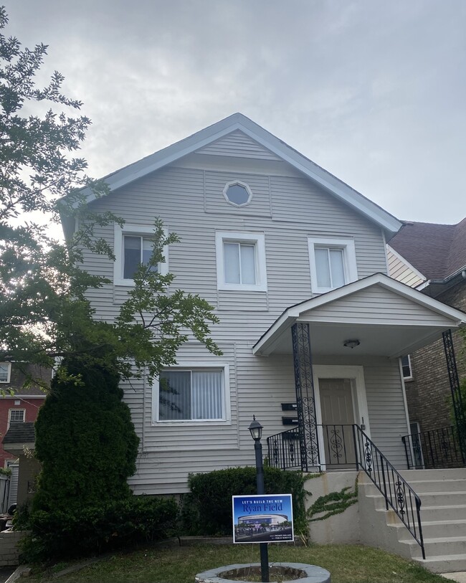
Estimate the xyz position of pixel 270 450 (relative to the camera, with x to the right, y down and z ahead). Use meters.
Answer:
(0.76, 3.22, 11.88)

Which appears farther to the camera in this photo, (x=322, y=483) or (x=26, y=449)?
(x=26, y=449)

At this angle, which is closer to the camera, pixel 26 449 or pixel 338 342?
pixel 338 342

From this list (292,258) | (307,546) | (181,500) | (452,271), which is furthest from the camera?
(452,271)

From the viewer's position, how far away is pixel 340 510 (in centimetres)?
968

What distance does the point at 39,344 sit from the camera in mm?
8492

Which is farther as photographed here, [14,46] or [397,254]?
[397,254]

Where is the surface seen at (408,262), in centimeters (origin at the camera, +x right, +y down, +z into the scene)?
(528, -89, 1770)

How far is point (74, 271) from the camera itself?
9.26m

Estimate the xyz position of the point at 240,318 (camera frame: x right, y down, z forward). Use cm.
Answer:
(17, 60, 1302)

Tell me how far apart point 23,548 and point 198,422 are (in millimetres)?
3992

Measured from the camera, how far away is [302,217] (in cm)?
1430

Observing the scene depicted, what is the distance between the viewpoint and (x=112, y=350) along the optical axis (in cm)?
919

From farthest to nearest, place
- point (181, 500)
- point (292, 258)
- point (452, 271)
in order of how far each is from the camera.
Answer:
point (452, 271) > point (292, 258) > point (181, 500)

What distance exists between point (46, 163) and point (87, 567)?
245 inches

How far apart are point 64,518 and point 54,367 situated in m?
2.47

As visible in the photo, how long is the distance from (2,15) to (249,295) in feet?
23.6

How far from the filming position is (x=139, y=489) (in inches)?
448

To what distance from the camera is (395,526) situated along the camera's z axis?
8.60m

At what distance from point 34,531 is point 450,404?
8.86 metres

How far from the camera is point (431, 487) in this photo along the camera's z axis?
991 centimetres

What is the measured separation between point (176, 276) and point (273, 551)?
6.37 m

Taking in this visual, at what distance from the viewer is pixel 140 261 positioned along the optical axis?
13.0m
